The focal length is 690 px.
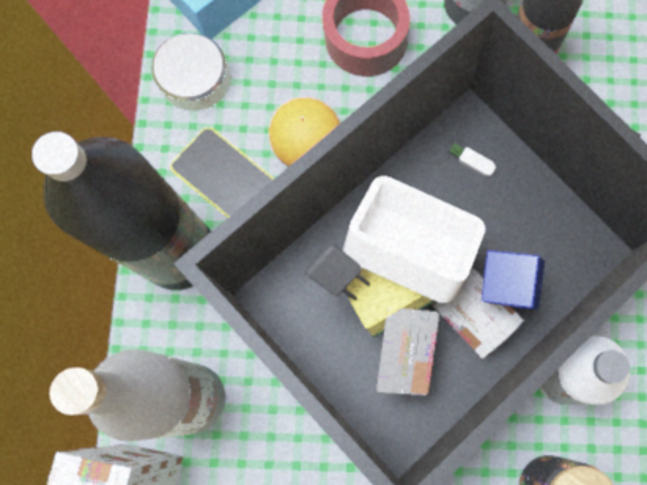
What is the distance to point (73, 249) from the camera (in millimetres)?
1362

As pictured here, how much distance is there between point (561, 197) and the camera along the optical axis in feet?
2.608

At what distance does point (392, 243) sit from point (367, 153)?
115mm

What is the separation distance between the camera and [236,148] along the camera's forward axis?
832 millimetres

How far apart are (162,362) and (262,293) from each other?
21.4 cm

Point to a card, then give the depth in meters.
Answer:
(408, 351), 0.687 meters

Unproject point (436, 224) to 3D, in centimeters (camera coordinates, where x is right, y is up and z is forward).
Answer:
(11.5, 1.8, 69.2)

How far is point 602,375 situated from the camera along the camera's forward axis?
1.938ft

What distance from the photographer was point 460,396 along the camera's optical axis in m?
0.750

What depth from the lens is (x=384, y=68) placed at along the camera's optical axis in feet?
2.749

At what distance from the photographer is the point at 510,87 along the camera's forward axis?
749mm

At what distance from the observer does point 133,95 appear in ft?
5.673

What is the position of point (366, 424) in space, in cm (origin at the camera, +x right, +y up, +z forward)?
(4.7, -19.9, 75.1)
